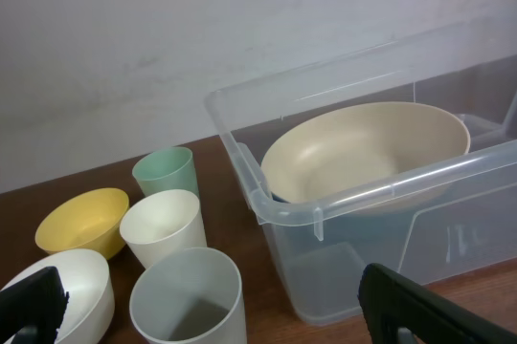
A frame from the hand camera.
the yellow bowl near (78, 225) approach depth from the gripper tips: 28.2 centimeters.
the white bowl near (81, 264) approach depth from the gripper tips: 18.0 centimeters.
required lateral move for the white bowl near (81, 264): Left.
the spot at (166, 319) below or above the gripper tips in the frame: Below.
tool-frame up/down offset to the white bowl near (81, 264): 15.8 centimeters down.
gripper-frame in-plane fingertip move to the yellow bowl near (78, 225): 19.0 centimeters to the left, then 18.3 centimeters down.
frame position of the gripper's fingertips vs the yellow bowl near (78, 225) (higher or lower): Lower.
